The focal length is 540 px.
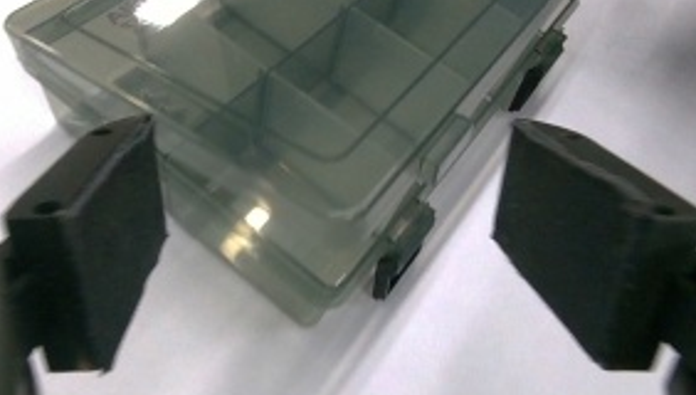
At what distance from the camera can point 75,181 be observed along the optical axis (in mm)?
80

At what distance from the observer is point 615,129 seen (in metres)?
0.267

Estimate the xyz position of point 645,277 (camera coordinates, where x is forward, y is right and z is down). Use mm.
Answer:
(84, 44, 12)

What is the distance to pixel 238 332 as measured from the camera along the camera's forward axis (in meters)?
0.174

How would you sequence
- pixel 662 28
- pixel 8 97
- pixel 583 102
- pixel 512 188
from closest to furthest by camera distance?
pixel 512 188
pixel 8 97
pixel 583 102
pixel 662 28

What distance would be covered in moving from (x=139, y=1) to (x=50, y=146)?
64 mm

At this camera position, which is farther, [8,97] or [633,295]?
[8,97]

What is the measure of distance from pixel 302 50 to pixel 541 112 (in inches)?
4.66

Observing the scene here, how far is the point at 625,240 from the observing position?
0.275 feet

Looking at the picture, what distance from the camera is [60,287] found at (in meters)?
0.075

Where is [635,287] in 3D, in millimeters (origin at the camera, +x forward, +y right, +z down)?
(85, 43, 14)

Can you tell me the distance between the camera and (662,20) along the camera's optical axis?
32.5cm

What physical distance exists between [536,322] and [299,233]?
10.2cm

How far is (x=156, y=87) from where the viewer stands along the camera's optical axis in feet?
0.577

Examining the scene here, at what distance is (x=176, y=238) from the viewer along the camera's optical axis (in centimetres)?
18.6

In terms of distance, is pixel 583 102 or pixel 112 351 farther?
pixel 583 102

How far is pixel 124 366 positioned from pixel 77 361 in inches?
3.53

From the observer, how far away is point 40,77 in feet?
0.568

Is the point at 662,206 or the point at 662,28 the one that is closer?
the point at 662,206

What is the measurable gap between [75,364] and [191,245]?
0.354 ft

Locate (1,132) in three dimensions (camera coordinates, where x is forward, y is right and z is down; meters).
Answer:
(0.191, -0.131, -0.025)

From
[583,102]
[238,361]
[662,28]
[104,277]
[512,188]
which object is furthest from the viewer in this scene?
[662,28]

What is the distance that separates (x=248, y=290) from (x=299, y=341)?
2.5 cm
